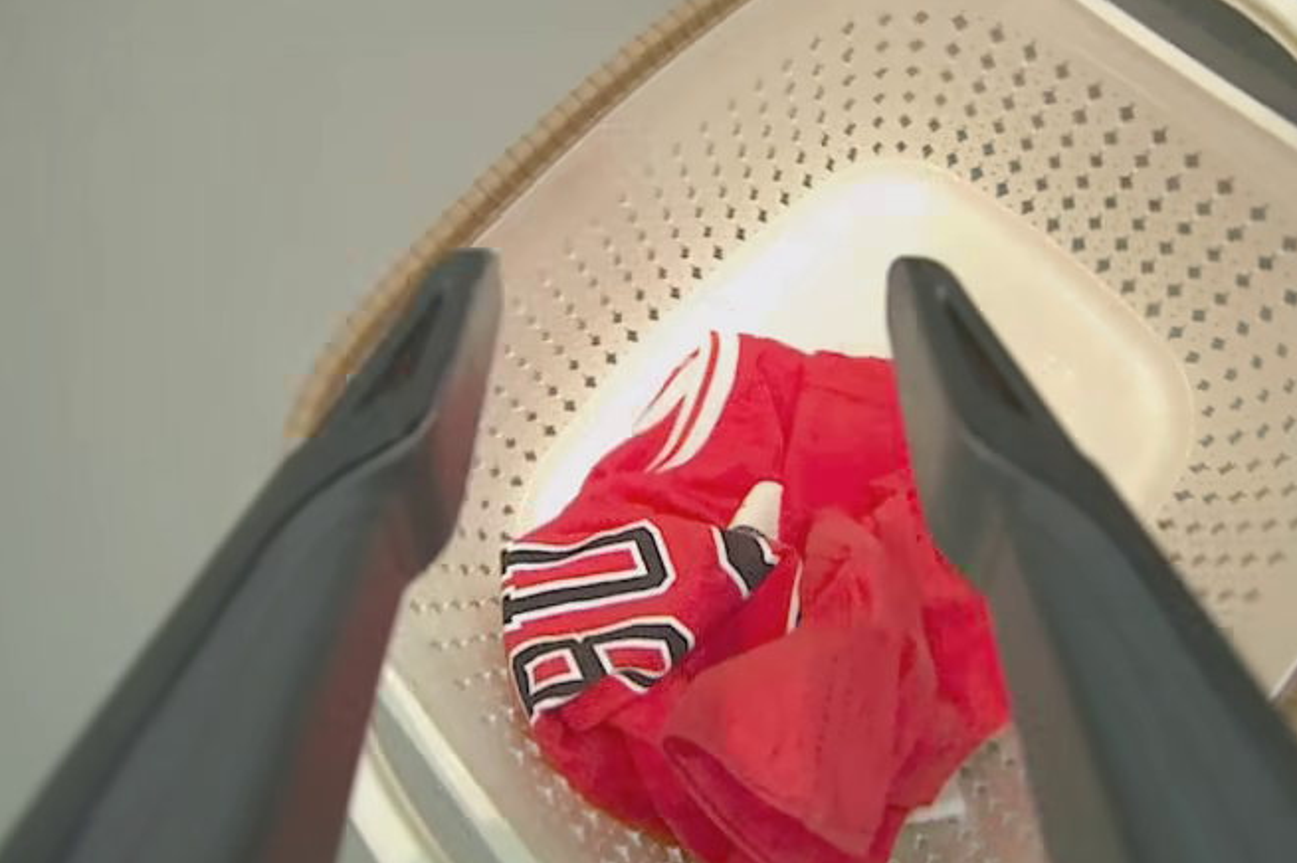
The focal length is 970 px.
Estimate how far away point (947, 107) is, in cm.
37.0
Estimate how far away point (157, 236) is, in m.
0.479
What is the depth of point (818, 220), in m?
0.429
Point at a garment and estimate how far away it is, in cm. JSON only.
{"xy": [826, 741], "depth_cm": 23.8}
